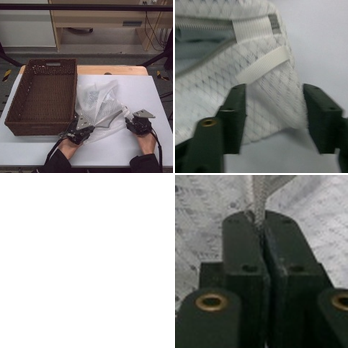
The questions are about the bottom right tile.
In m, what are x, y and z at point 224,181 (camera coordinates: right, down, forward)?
(-0.013, -0.028, 0.129)

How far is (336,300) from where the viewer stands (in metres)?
0.073

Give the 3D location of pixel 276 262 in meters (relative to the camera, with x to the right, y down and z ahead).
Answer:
(0.003, 0.000, 0.083)

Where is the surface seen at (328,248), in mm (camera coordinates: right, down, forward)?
(27, -6, 162)

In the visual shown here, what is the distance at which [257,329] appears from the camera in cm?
8.0

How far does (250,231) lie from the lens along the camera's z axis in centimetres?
9.6

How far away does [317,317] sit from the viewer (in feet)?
0.233

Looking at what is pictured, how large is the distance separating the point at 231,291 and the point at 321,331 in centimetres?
2.0

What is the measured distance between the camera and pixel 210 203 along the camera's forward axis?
5.05 inches

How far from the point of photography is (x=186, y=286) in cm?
12.8

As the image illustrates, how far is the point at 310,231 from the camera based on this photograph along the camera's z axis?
0.168 metres

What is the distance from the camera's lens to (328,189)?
17.8 centimetres

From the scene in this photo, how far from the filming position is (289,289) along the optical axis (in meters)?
0.078

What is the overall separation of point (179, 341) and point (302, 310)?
0.091ft
